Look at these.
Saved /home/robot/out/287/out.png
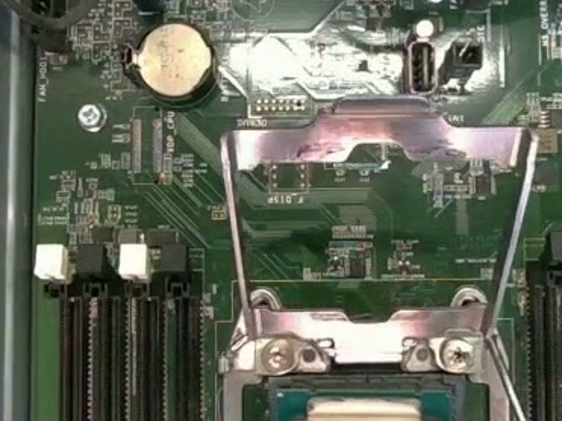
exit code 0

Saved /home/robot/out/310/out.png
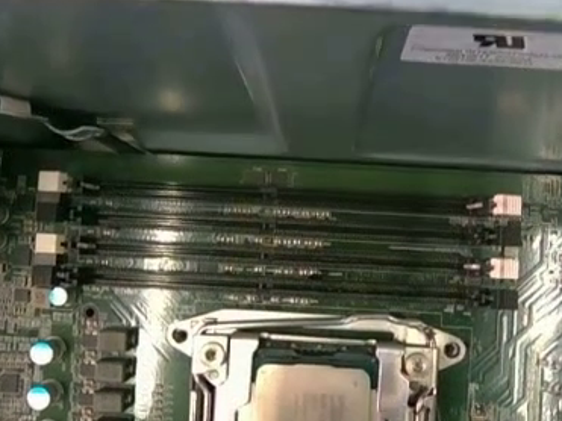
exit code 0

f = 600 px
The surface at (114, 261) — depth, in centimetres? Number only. 21.1
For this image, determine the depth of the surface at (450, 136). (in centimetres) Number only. 17.0
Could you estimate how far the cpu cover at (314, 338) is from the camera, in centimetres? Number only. 20.0
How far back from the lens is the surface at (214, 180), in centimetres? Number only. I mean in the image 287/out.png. 16.6
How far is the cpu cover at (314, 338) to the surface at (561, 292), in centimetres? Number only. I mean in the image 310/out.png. 8.7
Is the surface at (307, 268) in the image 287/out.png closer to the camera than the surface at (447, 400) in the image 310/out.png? yes
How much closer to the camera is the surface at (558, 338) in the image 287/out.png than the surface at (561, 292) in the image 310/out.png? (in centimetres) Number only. 4.9
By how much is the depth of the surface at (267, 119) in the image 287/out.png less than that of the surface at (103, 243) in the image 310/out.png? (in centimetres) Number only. 4.3
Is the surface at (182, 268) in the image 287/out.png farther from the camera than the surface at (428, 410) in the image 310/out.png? no
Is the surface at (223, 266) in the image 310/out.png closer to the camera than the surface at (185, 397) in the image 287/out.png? no
